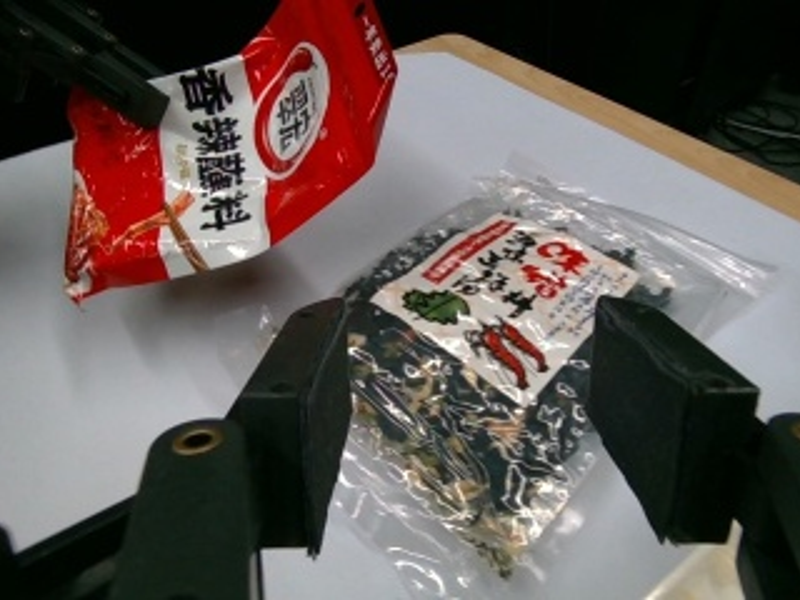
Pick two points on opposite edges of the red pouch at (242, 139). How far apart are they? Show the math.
Real span ≈ 18.7 cm
Edges: (71, 213), (395, 74)
Span in the image = √((395 - 71)² + (213 - 74)²) = 353 px
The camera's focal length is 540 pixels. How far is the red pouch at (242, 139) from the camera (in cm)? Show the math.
Depth = focal length · real span / span in the image = 540 · 18.7 / 353 = 28.6 cm
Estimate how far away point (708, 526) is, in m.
0.08
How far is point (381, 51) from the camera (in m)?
0.29
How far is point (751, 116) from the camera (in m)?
1.78
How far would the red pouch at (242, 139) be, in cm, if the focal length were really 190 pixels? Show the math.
Depth = focal length · real span / span in the image = 190 · 18.7 / 353 = 10.1 cm
